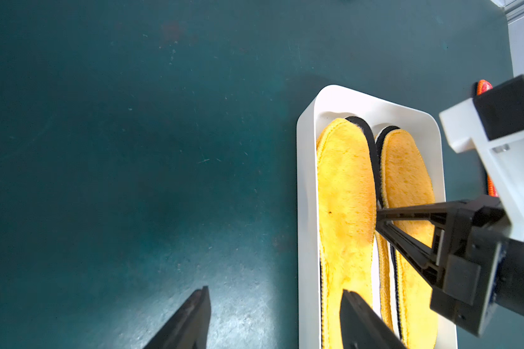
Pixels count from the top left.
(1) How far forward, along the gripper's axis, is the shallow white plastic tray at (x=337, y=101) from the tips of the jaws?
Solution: 15.4 centimeters more.
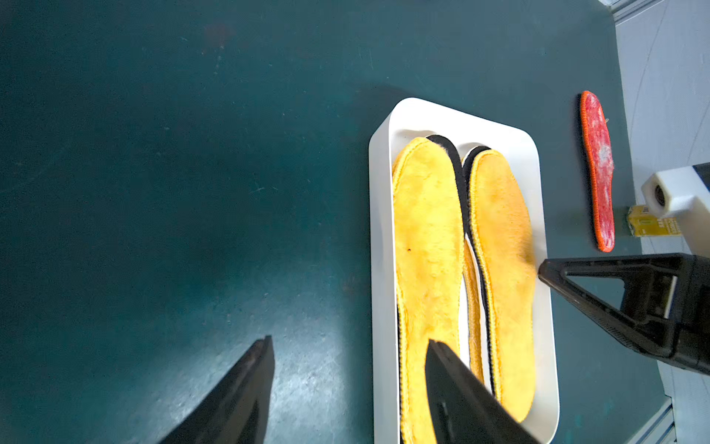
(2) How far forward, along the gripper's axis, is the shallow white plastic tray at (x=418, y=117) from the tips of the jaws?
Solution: 15.2 centimeters more.
